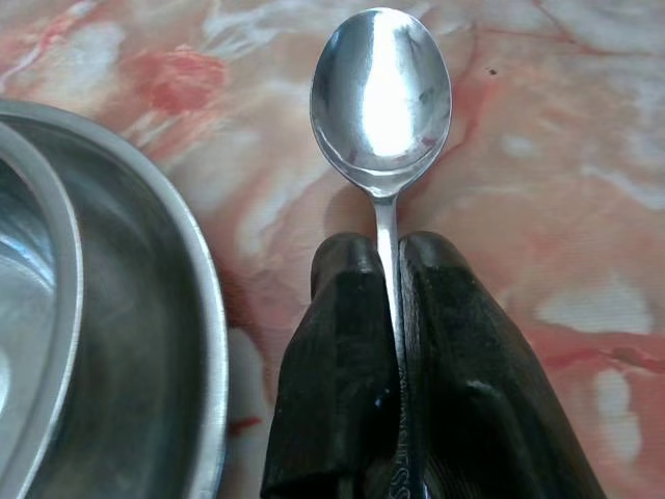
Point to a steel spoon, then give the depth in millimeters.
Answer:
(380, 89), 128 millimeters

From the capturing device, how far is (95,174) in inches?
5.57

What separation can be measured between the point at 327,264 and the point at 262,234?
6.8 centimetres

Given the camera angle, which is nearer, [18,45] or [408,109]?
[408,109]

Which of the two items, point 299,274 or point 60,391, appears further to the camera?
point 299,274

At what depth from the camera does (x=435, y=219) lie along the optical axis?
0.15 meters

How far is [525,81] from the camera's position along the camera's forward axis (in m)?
0.18

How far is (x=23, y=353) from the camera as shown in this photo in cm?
12.5

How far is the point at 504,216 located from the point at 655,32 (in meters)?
0.13

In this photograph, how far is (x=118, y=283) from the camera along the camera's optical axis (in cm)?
14.1

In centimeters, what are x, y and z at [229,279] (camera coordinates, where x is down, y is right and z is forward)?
(1.2, -3.5, 14.4)

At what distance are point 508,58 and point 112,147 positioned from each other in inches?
6.61

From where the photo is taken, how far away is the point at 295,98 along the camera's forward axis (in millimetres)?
181

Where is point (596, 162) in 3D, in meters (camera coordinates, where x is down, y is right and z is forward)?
(-0.031, 0.102, 0.158)

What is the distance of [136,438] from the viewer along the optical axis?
119 millimetres

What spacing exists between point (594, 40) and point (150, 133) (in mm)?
204

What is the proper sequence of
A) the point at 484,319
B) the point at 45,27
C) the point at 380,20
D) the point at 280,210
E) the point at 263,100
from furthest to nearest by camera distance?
the point at 45,27 → the point at 263,100 → the point at 280,210 → the point at 380,20 → the point at 484,319

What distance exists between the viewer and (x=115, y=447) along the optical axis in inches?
4.62
